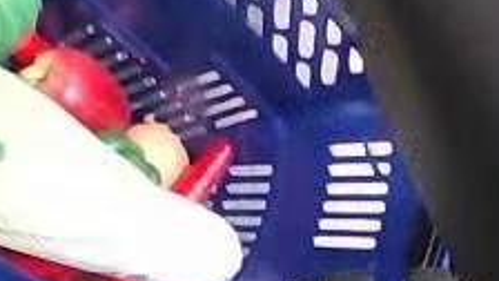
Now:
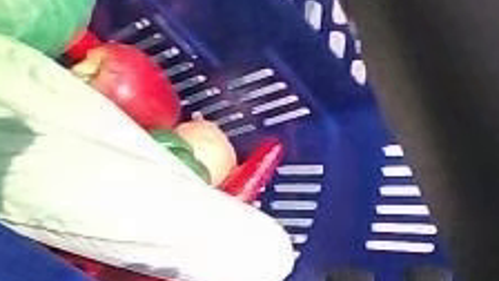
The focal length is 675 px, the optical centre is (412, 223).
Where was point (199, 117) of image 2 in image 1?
[150, 119]
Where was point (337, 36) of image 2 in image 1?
[279, 40]
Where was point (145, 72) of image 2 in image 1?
[94, 76]
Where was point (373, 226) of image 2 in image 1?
[320, 223]
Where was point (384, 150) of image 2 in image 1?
[330, 149]
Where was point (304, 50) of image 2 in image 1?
[248, 54]
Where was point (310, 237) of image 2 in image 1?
[259, 235]
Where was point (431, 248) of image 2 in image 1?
[374, 244]
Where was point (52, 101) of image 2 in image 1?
out of view
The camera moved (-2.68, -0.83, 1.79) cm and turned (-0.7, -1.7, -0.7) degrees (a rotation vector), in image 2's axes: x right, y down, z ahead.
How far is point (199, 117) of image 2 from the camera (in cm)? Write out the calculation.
In image 1: (150, 119)
Lens distortion: small
Without the rotation = (150, 119) rotated by (0.7, 1.7, 0.7) degrees = (174, 109)
Shift in x = 174 - 199 = -25 px
Pixels from centre = 174 - 412 = -238 px
Depth = (focal length × move right - pixels from centre × move ahead) / shift = (675 × (-2.68) - (-238) × 1.79) / (-25) = (-1809 - (-426.02)) / (-25) = -1382.98 / (-25) = 55.3 cm
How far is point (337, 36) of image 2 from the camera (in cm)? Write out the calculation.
In image 1: (279, 40)
Lens distortion: small
Without the rotation = (279, 40) rotated by (0.7, 1.7, 0.7) degrees = (302, 31)
Shift in x = 302 - 337 = -35 px
Pixels from centre = 302 - 412 = -110 px
Depth = (focal length × move right - pixels from centre × move ahead) / shift = (675 × (-2.68) - (-110) × 1.79) / (-35) = (-1809 - (-196.9)) / (-35) = -1612.1 / (-35) = 46.1 cm
